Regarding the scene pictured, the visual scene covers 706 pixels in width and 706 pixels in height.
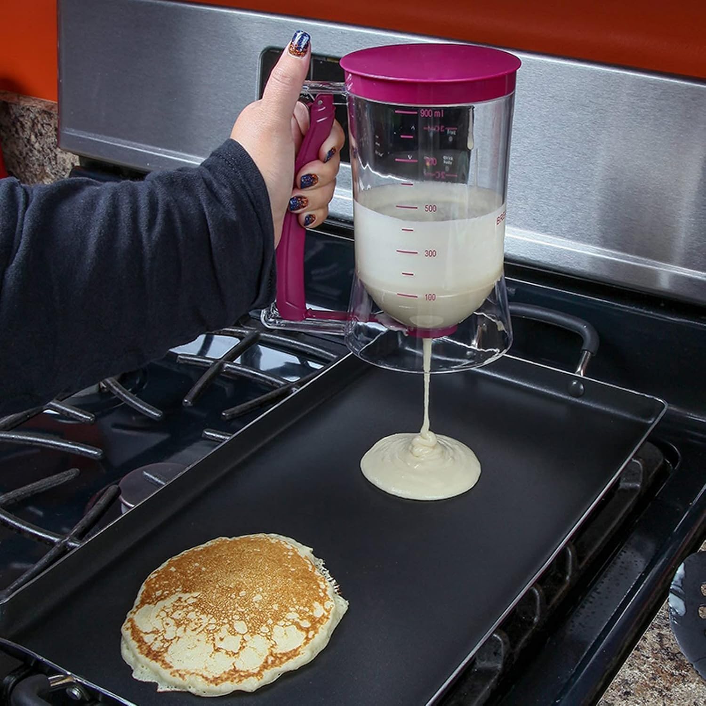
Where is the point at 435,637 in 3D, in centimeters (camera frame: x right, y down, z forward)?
(6, 21, 65)

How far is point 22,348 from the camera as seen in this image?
638mm

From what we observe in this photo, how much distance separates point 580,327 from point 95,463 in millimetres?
480

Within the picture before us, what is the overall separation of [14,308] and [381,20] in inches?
21.2

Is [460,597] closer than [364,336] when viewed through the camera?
Yes

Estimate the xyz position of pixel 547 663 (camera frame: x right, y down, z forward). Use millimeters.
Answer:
(132, 211, 613)

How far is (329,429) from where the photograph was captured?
89 cm

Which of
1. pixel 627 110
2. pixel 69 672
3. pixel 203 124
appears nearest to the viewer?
pixel 69 672

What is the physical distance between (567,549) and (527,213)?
1.09ft

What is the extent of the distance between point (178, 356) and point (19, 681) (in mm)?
447

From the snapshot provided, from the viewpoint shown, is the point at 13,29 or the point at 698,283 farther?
the point at 13,29

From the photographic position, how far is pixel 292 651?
64 centimetres

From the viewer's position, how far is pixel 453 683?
0.60 m

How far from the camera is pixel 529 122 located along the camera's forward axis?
85 centimetres

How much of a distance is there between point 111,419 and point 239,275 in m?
0.28

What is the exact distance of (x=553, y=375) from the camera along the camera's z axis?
0.91m

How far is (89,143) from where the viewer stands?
3.81 feet

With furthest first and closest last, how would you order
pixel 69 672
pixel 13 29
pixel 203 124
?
pixel 13 29 > pixel 203 124 > pixel 69 672

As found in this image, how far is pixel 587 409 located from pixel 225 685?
0.45 meters

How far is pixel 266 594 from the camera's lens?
702 mm

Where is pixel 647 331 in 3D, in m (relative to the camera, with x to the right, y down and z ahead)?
(0.28, -0.02, 0.86)

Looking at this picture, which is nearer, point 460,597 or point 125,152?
point 460,597

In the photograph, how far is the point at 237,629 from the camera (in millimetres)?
669
